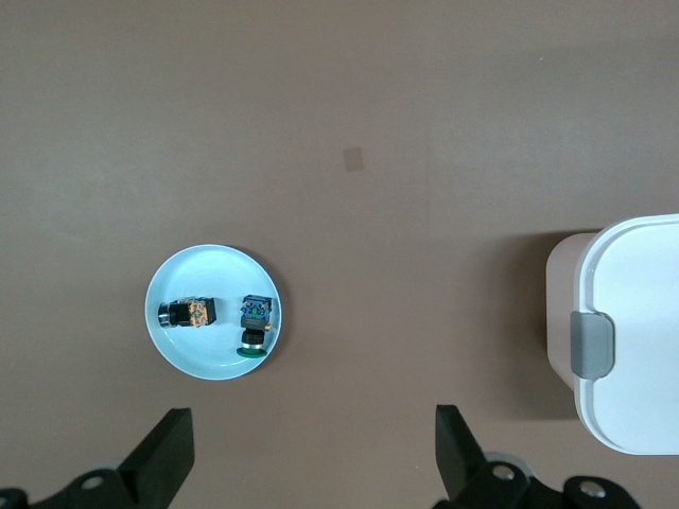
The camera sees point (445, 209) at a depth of 531mm.
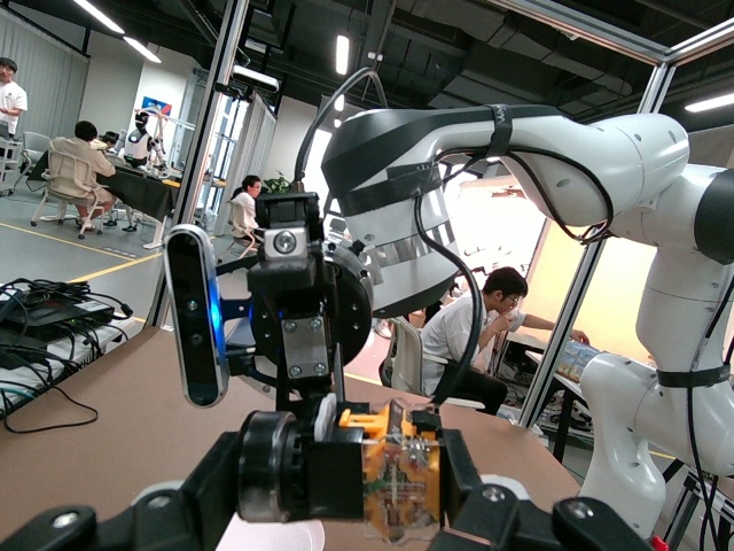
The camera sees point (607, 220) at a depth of 505mm.
